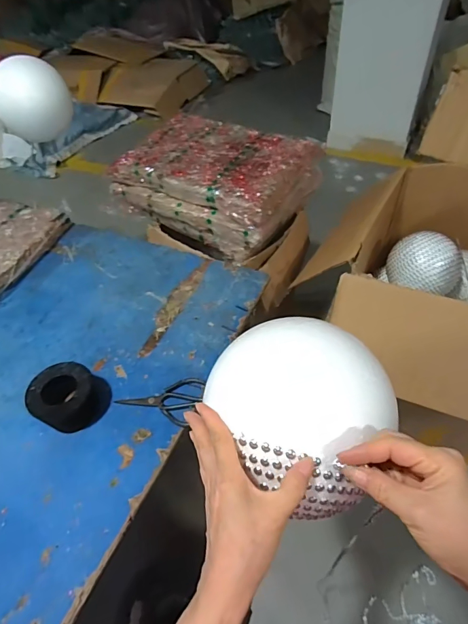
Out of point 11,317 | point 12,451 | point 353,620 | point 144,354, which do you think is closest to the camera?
point 12,451

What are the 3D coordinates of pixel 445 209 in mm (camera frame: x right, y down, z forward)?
(741, -360, 1360)

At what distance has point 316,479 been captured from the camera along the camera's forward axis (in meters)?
0.32

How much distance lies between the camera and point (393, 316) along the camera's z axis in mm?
873

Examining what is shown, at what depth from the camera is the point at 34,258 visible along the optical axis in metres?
1.07

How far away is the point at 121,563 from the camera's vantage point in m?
1.04

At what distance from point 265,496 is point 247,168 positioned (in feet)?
3.09

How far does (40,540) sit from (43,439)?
173 millimetres

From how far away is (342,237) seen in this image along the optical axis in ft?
3.73

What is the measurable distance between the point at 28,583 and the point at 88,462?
183 millimetres

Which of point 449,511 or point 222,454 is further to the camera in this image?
point 222,454

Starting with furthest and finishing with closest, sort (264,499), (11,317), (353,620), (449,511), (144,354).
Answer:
(353,620) > (11,317) > (144,354) > (264,499) > (449,511)

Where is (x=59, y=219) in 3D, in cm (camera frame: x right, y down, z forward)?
(-51.3, -27.2, 115.0)

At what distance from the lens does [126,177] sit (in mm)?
1176

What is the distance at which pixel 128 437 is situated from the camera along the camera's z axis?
0.72 meters

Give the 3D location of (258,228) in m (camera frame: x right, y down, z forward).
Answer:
(0.061, -0.209, 0.972)

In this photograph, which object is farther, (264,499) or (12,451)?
(12,451)

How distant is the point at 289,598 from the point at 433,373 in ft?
2.53

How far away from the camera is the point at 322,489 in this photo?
12.68 inches

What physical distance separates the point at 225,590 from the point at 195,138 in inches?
47.67

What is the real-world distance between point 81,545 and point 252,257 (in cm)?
75.1

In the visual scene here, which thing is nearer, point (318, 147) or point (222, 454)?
point (222, 454)

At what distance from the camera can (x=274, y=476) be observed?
1.062 ft
